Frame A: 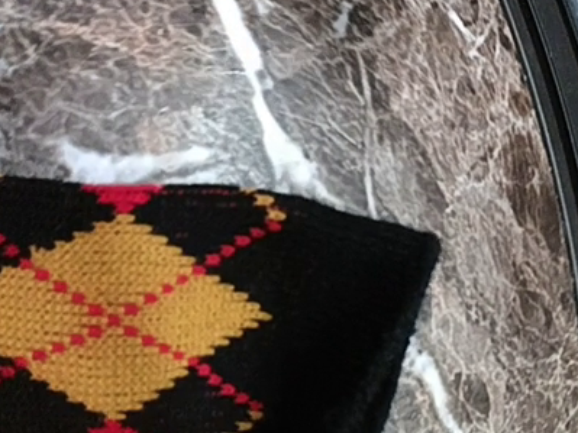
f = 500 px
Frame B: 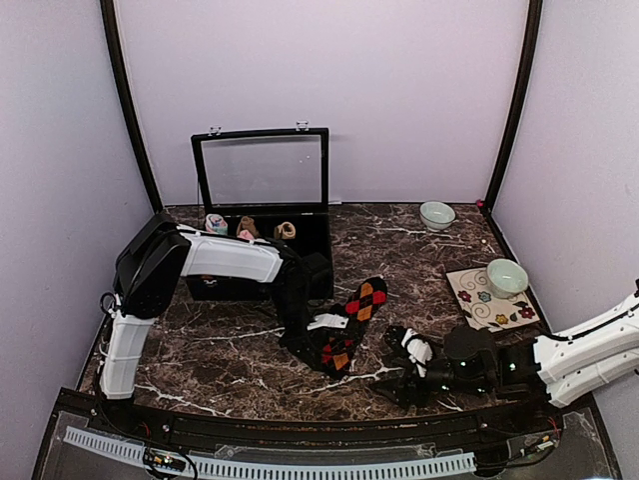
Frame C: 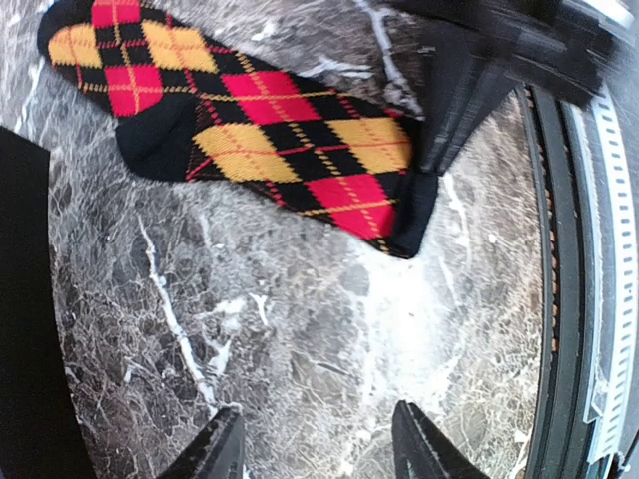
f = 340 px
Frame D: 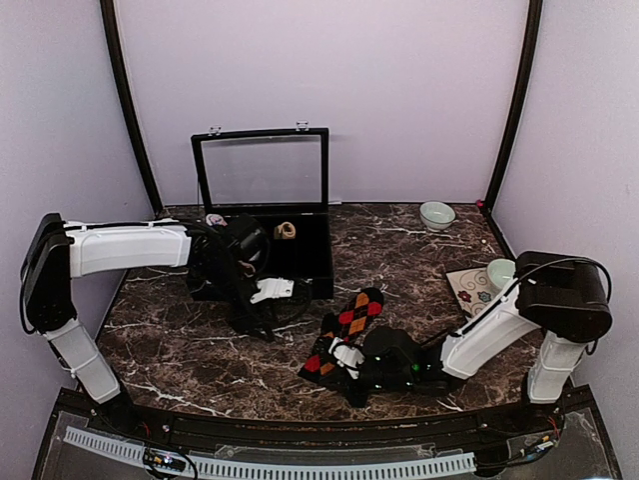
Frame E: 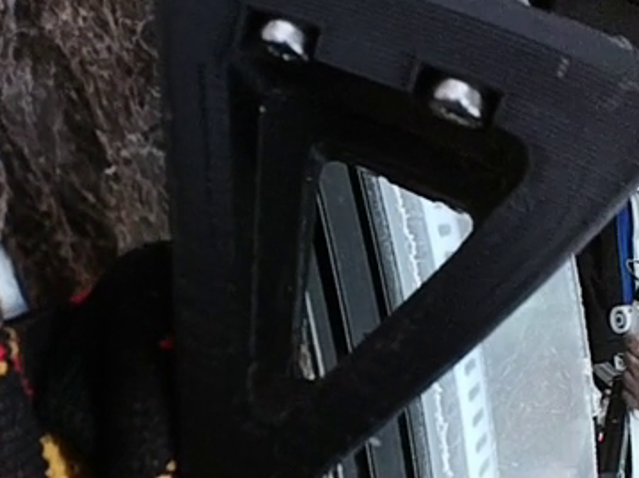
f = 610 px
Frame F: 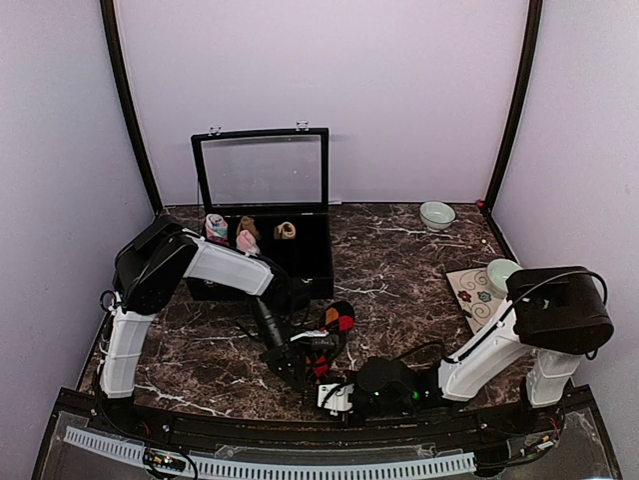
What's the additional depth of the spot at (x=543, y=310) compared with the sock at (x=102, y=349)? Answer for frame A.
6.2 cm
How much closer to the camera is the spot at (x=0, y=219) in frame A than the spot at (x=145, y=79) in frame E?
4.5 cm
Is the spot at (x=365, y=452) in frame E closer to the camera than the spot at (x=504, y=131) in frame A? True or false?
false
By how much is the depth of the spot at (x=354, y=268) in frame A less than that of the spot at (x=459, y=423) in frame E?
12.0 cm
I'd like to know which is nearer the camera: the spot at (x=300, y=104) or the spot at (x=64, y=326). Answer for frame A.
the spot at (x=64, y=326)
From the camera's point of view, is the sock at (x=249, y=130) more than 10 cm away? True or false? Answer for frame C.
true
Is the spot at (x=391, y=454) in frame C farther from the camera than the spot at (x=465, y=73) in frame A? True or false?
true
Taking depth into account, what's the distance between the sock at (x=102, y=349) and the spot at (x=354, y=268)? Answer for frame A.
4.9 cm
